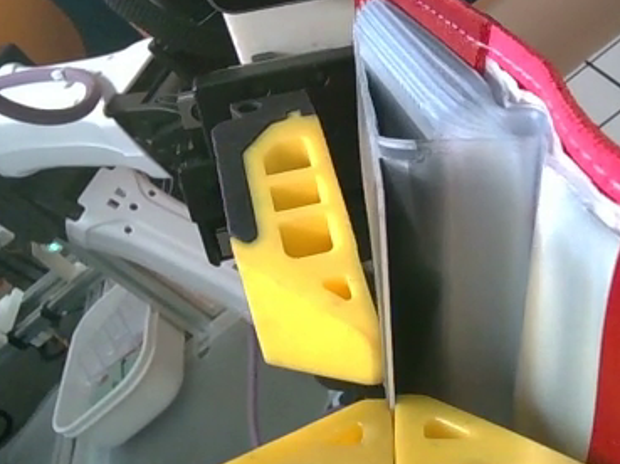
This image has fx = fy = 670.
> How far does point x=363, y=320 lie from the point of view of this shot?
~13.0 cm
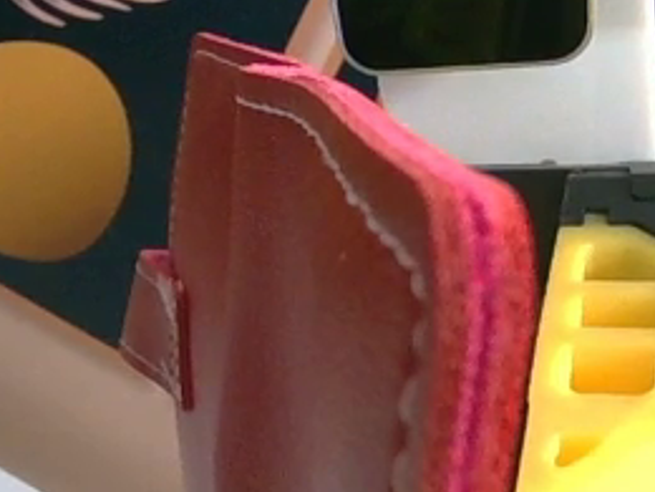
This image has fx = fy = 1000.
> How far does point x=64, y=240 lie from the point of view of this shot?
~83.1 cm
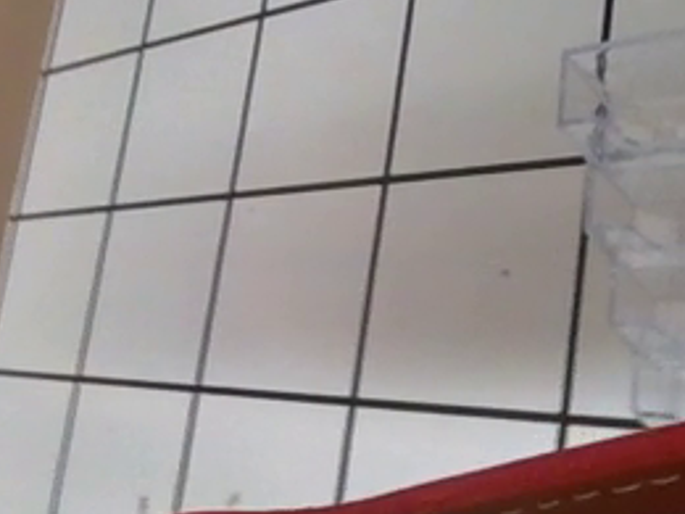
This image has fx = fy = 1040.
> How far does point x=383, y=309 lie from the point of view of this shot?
~45.2 cm
